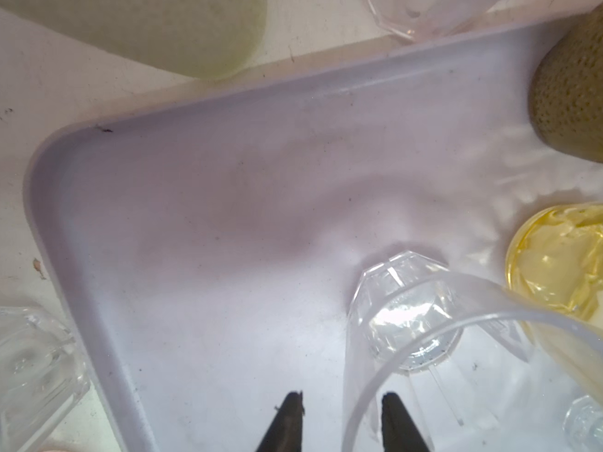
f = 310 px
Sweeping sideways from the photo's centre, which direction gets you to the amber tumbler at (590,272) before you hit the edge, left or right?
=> right
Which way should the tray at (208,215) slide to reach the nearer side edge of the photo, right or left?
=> left
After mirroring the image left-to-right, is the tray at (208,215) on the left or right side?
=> right
